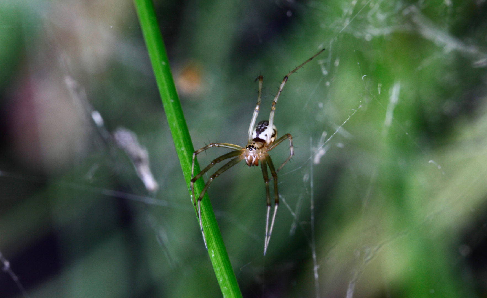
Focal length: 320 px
> The spider seen at (x=252, y=157) is less than 2.8 inches from camera, true? Reply YES or NO.
YES
> The point at (x=320, y=84) is less than 0.6 inches from camera, true? Reply YES or NO.
NO
> The point at (x=38, y=195) is less than 2.4 inches from camera, true? Reply YES or NO.
YES
> The point at (x=76, y=39) is less than 1 inch from camera, true? Reply YES or NO.
NO
